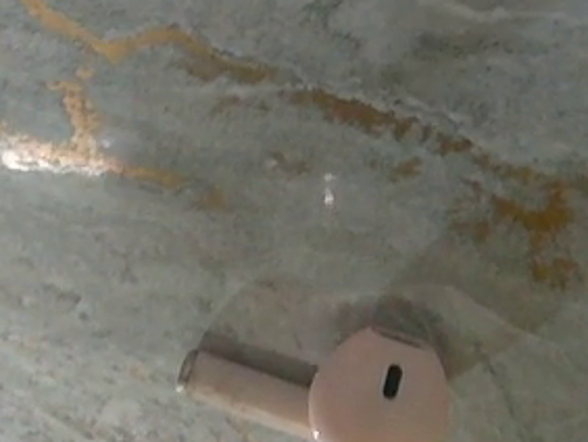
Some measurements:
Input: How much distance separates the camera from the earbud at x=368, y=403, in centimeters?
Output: 10 centimeters.
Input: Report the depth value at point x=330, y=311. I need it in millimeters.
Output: 98 millimeters.
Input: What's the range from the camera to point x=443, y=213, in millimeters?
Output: 89 millimeters.
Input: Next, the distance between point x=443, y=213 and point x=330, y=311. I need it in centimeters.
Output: 2 centimeters.
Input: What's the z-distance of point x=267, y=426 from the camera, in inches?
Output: 4 inches.
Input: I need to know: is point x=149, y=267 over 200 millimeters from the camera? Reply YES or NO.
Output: NO.
